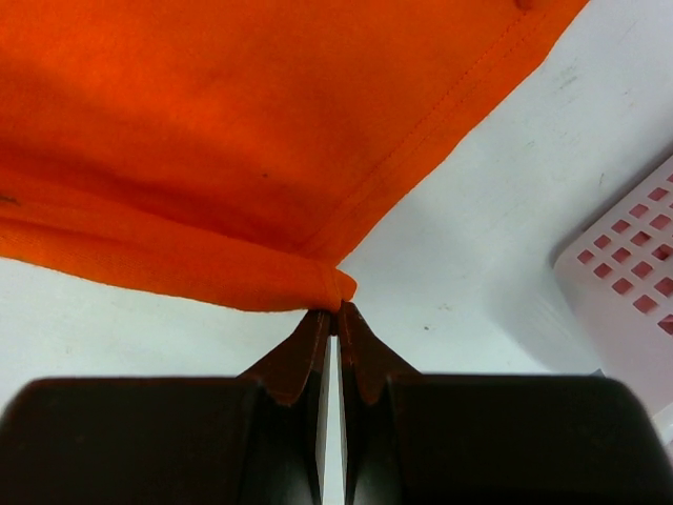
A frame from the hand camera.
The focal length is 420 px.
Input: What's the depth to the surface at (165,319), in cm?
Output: Roughly 18.9 centimeters
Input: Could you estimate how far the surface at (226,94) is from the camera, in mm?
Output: Roughly 140 millimeters
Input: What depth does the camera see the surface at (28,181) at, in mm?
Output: Roughly 139 millimeters
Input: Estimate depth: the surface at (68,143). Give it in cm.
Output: Roughly 13.7 centimeters
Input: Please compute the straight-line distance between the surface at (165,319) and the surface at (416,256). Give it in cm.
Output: Roughly 12.3 centimeters
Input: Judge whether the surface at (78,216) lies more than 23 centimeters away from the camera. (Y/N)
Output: N
